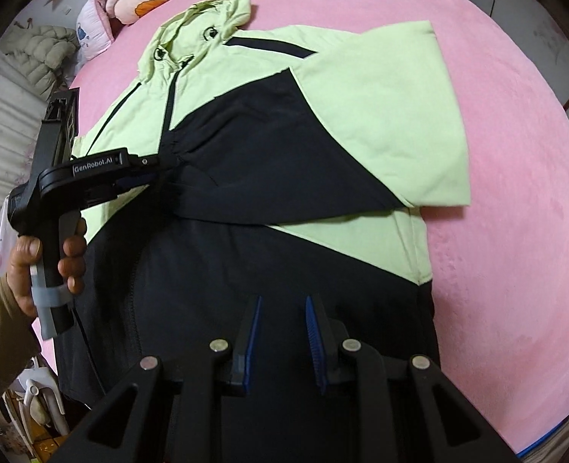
| shallower of the cuff at column 161, row 172 and the chest at column 267, row 160 | chest |
| pixel column 240, row 61 behind pixel column 280, row 305 (depth) (metres) | 0.087 |
| distance to pixel column 253, row 102 minus distance to pixel column 312, row 292 (metres) | 0.050 |
| Euclidean distance the cuff at column 161, row 172 to pixel column 348, row 141 (metres) | 0.206 |
